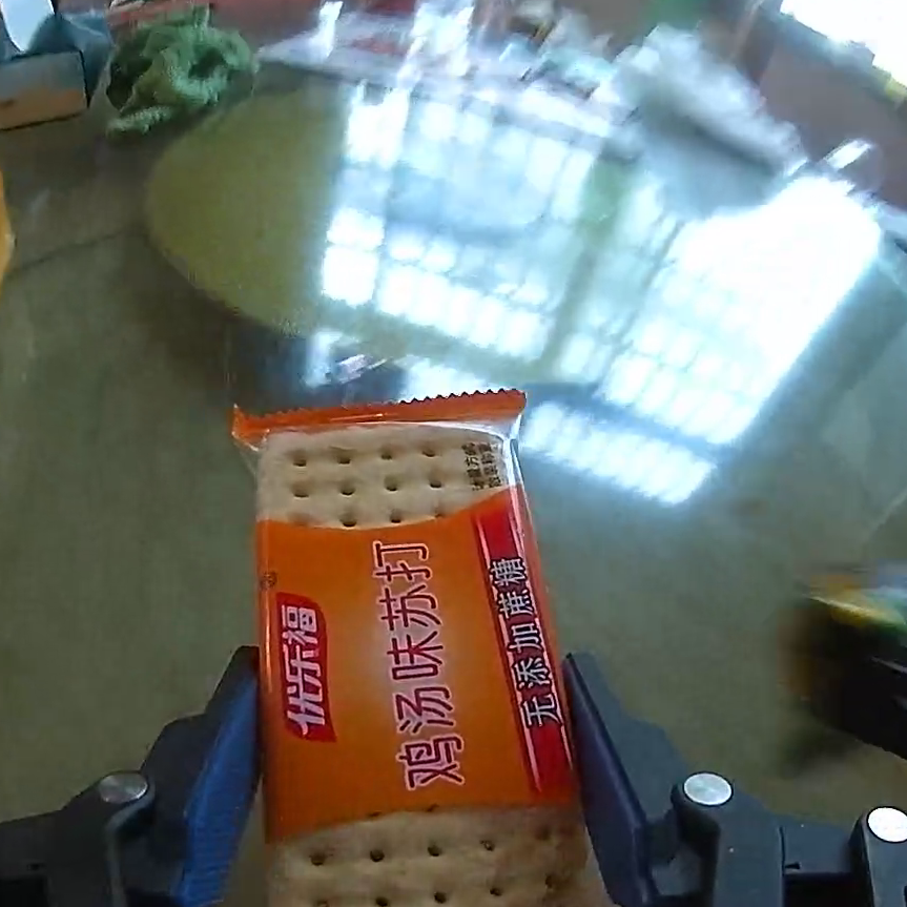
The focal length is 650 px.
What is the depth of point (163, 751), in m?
0.09
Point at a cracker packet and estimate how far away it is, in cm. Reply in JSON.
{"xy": [426, 835], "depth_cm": 9.7}
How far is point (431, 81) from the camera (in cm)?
44.7
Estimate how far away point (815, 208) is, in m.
0.50
